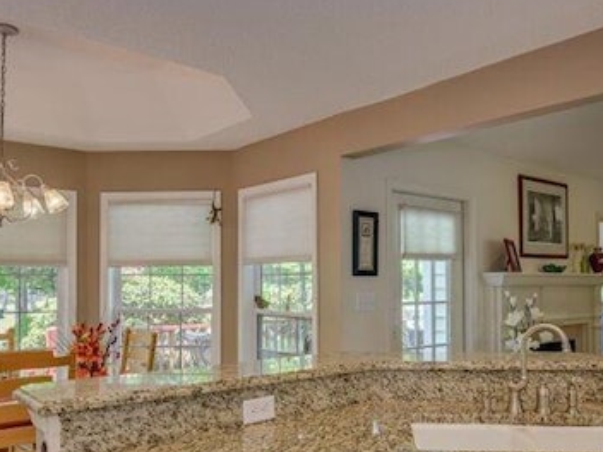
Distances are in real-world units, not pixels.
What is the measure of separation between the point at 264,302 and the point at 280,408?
2.46m

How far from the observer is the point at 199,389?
6.03ft

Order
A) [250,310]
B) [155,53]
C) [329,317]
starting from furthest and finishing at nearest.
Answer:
[250,310] > [329,317] > [155,53]

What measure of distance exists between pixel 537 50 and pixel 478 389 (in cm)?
157

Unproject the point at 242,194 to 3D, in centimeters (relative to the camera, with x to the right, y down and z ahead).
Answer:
(-45, -23, 465)

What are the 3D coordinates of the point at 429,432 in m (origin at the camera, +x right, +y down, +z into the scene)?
(0.45, 0.72, 1.97)

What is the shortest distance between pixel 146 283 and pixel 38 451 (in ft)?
10.5

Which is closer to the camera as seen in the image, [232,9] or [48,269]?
[232,9]

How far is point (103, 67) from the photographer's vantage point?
13.4 feet

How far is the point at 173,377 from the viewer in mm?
1976

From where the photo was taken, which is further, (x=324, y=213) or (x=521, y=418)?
(x=324, y=213)

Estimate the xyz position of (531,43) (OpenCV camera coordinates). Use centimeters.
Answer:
(103, -81, 264)

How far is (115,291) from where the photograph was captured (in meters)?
4.78

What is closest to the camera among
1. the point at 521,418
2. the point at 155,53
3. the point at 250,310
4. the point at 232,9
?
the point at 521,418

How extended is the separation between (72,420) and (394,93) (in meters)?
2.44

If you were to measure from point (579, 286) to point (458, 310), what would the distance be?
1.62 meters

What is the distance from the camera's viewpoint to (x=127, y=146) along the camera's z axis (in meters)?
4.66

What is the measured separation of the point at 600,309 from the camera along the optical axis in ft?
18.2

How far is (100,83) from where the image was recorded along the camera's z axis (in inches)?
167

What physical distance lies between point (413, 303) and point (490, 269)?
0.88 m

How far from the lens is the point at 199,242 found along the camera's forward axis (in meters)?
4.77

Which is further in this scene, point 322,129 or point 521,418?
point 322,129

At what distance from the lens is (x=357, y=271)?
377cm
